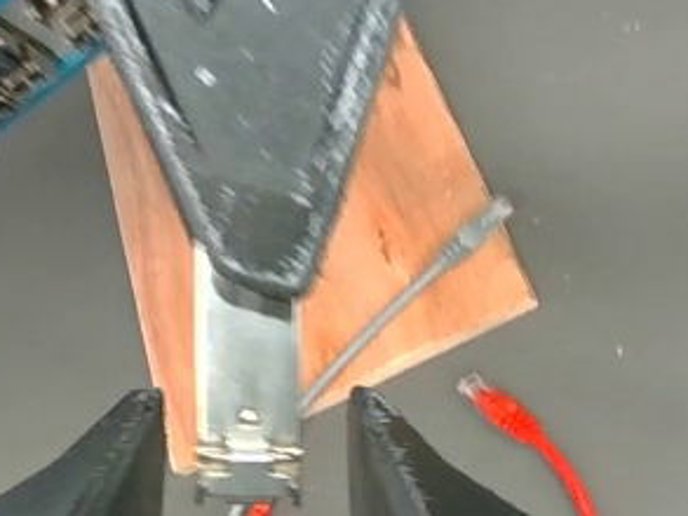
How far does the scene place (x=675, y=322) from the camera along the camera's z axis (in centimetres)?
42.6

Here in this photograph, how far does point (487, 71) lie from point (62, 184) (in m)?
0.32

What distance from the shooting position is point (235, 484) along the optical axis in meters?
0.12

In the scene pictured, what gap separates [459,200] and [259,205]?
0.38 meters

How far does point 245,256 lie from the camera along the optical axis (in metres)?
0.11

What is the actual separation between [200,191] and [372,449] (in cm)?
4.1

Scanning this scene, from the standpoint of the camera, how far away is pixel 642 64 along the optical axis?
0.47 metres

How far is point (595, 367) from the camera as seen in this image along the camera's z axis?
1.429 feet

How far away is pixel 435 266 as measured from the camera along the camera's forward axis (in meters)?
0.47

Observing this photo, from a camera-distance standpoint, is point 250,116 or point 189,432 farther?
point 189,432

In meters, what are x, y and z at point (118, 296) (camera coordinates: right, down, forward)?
(-0.148, 0.025, 0.589)

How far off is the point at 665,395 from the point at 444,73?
0.21m

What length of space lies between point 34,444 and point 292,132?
529 mm

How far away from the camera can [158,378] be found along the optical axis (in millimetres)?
541

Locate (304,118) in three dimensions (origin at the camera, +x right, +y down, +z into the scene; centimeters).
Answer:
(-0.5, -1.7, 11.3)

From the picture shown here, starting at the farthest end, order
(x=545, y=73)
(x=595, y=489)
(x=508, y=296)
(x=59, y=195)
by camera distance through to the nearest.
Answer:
(x=59, y=195), (x=545, y=73), (x=508, y=296), (x=595, y=489)

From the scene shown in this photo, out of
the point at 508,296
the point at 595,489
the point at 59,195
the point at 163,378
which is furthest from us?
the point at 59,195

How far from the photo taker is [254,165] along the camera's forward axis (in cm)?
11.3

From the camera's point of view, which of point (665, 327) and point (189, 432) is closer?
point (665, 327)

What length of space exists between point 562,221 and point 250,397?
0.37 m

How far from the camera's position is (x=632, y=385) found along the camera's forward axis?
0.42 meters

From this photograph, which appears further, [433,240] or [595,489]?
[433,240]

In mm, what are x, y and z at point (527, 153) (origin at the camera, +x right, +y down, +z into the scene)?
(93, -53, 488)
